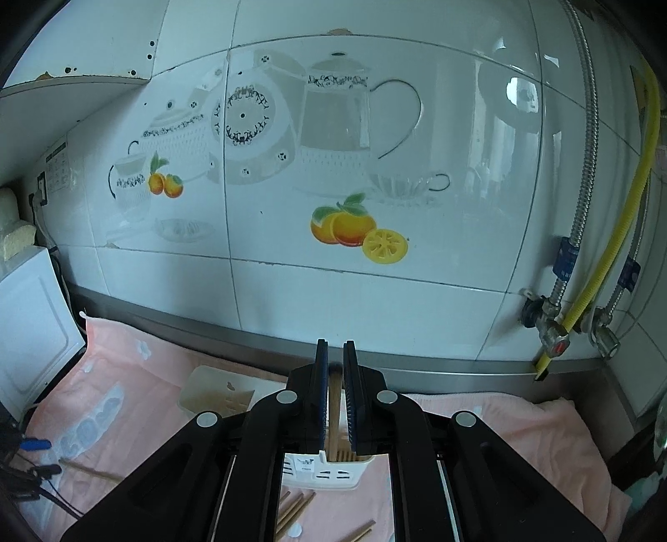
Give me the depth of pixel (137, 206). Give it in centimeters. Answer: 27.3 cm
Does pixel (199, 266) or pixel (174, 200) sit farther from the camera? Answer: pixel (199, 266)
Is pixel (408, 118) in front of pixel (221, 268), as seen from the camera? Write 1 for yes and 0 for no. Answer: 1
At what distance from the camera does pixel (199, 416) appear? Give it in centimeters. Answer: 6.5 cm
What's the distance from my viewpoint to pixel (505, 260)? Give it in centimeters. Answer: 23.6 cm
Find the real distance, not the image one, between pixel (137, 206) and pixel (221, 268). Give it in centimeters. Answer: 16.6 cm
